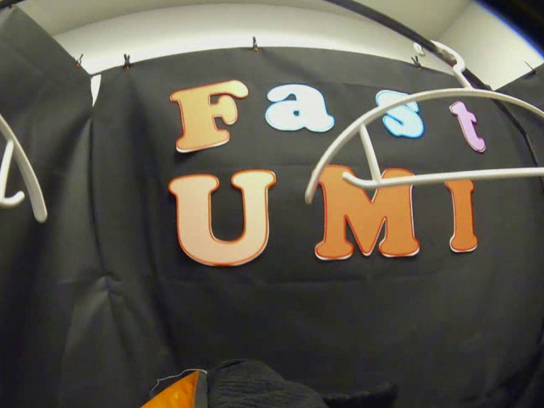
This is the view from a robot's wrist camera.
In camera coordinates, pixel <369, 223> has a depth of 79.3cm.
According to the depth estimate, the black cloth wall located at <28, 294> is 42.5cm from the camera.
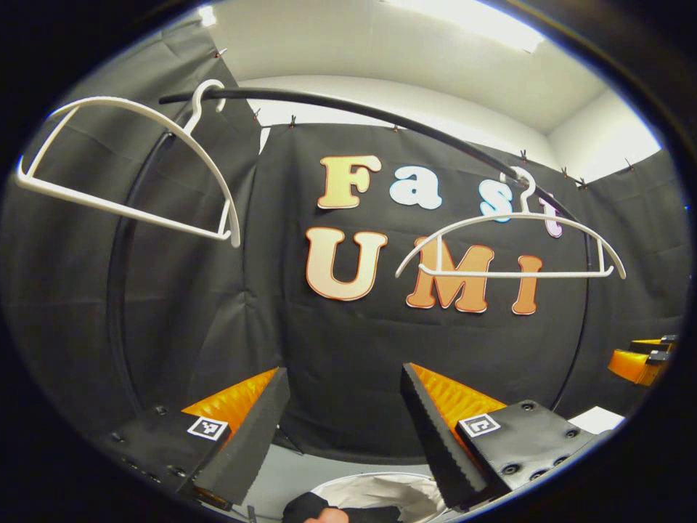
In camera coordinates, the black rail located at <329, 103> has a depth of 20.1cm.
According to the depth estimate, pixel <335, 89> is 126.1cm from the camera.
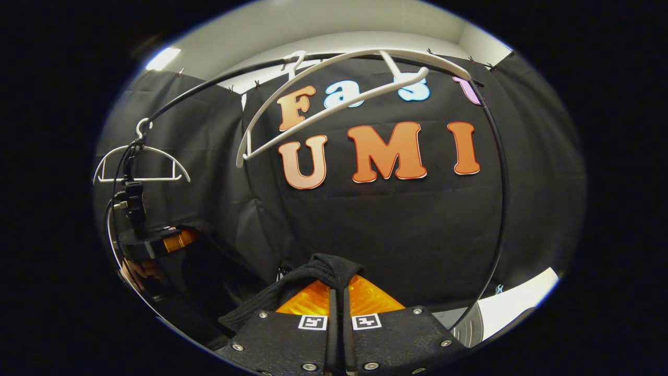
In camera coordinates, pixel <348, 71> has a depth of 78.4cm.
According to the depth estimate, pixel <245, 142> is 29.6cm from the camera.
